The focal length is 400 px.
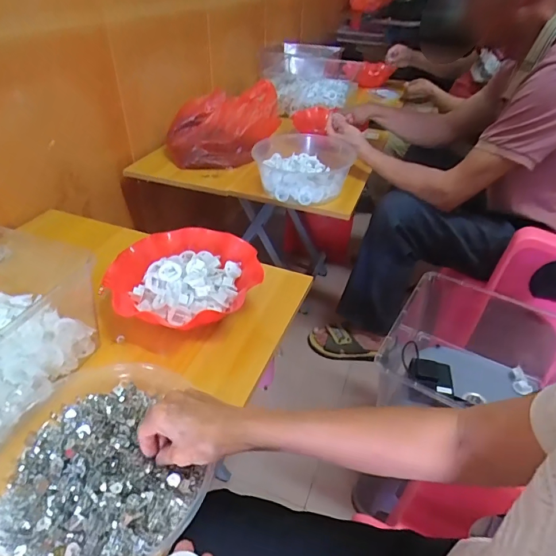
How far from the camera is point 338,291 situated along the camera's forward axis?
1.431m

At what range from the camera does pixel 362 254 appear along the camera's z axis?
3.258ft

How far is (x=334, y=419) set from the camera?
1.277 feet

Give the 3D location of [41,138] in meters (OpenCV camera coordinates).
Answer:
(-0.709, -0.418, 1.213)

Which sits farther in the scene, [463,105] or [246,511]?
[463,105]

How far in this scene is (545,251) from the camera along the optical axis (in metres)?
0.843

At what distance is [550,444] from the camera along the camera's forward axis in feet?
0.882

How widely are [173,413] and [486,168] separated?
0.764m

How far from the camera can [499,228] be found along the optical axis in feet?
2.937

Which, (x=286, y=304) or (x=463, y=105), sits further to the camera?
(x=463, y=105)

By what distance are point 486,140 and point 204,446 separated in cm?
78.0

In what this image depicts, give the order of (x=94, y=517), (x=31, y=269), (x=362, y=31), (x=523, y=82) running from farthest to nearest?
(x=362, y=31) > (x=523, y=82) > (x=31, y=269) > (x=94, y=517)

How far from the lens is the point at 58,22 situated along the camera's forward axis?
1.125 metres

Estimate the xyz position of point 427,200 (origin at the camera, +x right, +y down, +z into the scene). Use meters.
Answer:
(0.340, -0.175, 0.918)

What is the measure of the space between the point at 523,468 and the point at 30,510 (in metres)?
0.446

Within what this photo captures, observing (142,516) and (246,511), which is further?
(246,511)

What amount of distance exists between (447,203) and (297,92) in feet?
2.370

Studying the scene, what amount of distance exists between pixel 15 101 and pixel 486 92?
128.3 centimetres

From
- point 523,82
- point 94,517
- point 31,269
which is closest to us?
point 94,517

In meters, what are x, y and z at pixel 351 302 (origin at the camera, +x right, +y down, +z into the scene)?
(0.199, 0.066, 1.100)

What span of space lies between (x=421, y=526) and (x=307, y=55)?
1.667 m

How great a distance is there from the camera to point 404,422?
37.8 centimetres

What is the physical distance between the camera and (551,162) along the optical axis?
0.806 metres
